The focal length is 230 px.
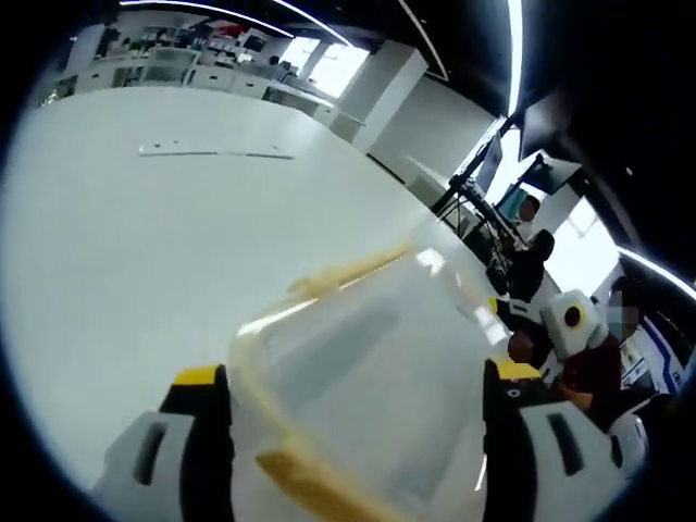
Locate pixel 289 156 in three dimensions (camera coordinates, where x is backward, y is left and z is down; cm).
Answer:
(-40.2, 12.2, -20.1)

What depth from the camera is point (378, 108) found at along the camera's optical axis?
3612 millimetres

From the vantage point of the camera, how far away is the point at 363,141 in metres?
4.120

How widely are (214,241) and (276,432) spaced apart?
15.7cm

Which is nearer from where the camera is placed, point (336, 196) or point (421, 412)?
point (421, 412)

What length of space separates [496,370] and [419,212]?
57.3 cm

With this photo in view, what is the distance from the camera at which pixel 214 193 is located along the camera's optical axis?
0.215 meters

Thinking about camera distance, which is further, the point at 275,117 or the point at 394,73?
the point at 394,73

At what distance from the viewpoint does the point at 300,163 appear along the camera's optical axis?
40.4cm

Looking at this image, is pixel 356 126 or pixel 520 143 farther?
pixel 356 126

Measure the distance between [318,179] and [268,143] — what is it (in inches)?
5.68

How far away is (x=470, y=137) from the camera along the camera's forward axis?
148.06 inches

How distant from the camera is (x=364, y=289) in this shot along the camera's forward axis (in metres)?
0.235

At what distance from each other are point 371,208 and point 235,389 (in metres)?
0.376

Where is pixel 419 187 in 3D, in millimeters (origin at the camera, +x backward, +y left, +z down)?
(-2362, -736, -790)

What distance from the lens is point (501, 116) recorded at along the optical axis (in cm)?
328.6

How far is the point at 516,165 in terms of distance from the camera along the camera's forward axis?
3282mm
